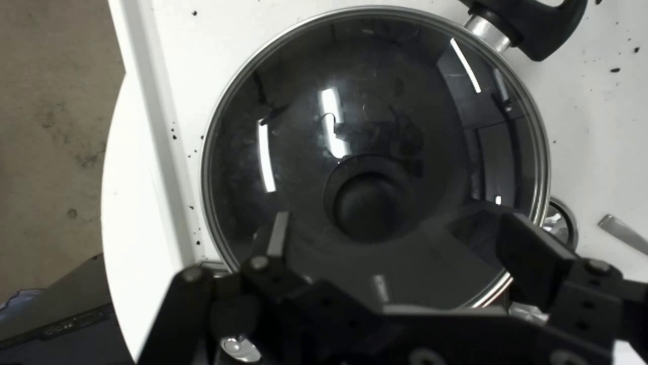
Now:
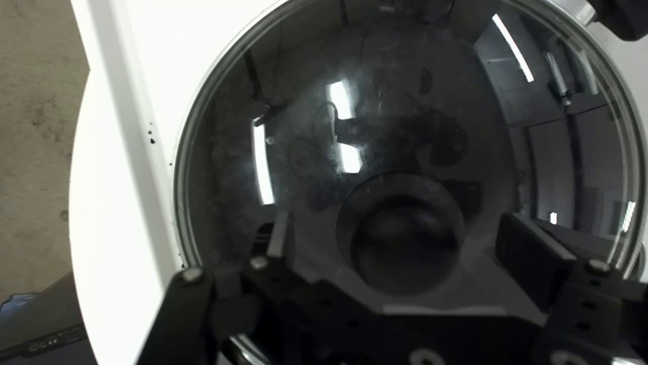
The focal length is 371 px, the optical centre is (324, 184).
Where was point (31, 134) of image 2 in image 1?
[40, 136]
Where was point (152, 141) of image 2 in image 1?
[174, 137]
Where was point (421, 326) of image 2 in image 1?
on the gripper
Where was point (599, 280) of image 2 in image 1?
on the gripper
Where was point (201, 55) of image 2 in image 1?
[217, 66]
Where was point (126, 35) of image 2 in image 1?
[155, 49]
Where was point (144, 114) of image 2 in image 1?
[168, 115]
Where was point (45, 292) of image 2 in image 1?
[56, 284]
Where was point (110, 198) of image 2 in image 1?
[137, 186]
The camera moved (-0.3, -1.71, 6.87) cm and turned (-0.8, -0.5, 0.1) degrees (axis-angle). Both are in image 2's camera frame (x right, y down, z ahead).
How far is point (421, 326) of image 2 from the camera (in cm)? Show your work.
Same point in image 1: it moves with the camera, so can't triangulate
Depth ≈ 9.1 cm
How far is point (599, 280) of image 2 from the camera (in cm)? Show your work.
Same point in image 1: it moves with the camera, so can't triangulate
Depth ≈ 10.9 cm
